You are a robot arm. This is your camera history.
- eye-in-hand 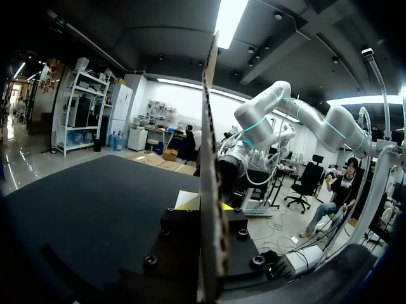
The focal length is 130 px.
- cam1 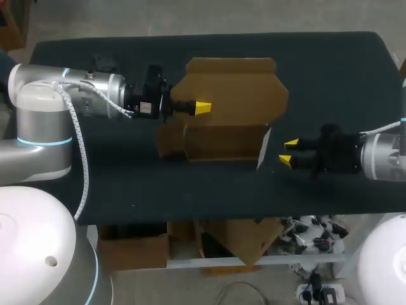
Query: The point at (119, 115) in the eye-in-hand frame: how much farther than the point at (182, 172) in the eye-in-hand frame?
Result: 6.5 ft
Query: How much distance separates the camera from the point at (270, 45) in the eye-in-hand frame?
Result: 6.4 ft
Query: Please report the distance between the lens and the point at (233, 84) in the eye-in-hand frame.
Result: 14.2 ft
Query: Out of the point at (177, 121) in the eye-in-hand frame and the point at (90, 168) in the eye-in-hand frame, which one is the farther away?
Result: The point at (177, 121) in the eye-in-hand frame
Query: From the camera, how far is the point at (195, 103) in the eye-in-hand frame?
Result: 15.9 ft
